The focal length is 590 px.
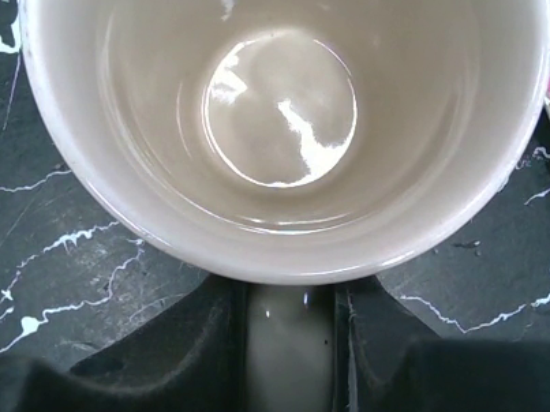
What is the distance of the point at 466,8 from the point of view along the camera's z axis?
11.4 centimetres

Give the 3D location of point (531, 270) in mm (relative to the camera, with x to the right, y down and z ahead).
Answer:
(113, 29, 252)

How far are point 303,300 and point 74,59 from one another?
6.1cm

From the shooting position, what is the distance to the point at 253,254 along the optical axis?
0.346 feet

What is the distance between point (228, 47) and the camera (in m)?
0.148

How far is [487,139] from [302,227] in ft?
0.143

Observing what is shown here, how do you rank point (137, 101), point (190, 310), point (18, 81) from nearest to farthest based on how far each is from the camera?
point (190, 310) < point (137, 101) < point (18, 81)

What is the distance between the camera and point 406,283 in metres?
0.251

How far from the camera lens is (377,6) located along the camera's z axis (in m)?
0.133

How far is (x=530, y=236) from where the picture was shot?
251 mm

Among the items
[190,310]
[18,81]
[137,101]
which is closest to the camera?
[190,310]

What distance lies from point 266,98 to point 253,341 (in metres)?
0.064

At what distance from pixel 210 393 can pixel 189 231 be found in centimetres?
3.0

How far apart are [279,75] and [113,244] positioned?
0.416 ft

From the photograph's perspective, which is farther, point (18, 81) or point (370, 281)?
point (18, 81)

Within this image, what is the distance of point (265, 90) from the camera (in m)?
0.150

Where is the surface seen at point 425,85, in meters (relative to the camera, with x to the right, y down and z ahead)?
(0.034, -0.027, 0.129)

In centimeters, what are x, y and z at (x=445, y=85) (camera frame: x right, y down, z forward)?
(3.6, -2.6, 12.2)

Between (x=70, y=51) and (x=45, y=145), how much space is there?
0.493 feet

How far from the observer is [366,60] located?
0.472 ft

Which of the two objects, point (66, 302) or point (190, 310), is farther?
point (66, 302)

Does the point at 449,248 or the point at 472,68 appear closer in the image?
the point at 472,68

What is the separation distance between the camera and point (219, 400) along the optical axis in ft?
0.303
